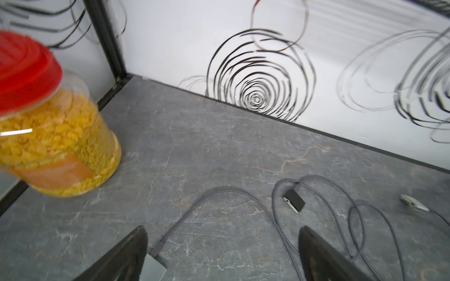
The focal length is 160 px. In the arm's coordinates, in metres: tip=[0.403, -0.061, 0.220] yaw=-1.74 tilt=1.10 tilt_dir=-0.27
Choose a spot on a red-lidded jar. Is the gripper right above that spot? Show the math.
Red-lidded jar: pixel (60, 146)
Going straight down, the gripper lands at: (198, 251)
Offset right in the picture: about -0.196 m
Offset up in the picture: about 0.101 m
Picture right, in the arm's axes = (cos(yaw), sin(yaw)) = (cos(-1.74), sin(-1.74)) = (-0.168, -0.986)
Picture up, in the arm's axes = (-sin(yaw), cos(yaw)) = (0.986, -0.168)
Move = offset right * picture right + offset up * picture up = -0.196 * (-0.168, -0.986) + 0.101 * (0.986, -0.168) = (0.133, 0.176) m
Target = tip + move = (0.403, -0.061) + (0.133, 0.176) = (0.536, 0.115) m
Length of the move = sqrt(0.133^2 + 0.176^2) = 0.221 m
Lined up (within 0.02 m)? 0.221 >= 0.02, so no
